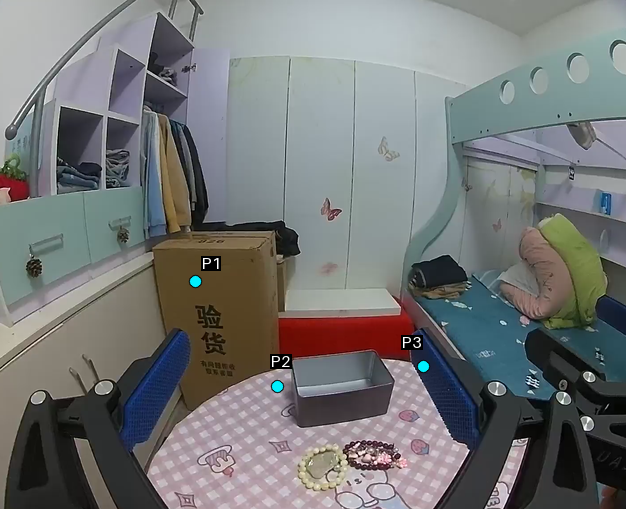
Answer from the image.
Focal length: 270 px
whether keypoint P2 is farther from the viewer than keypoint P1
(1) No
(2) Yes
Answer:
(1) No
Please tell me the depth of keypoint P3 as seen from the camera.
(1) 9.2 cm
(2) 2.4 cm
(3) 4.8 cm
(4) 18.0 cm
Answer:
(1) 9.2 cm
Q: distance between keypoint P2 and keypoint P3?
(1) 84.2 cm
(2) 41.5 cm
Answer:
(2) 41.5 cm
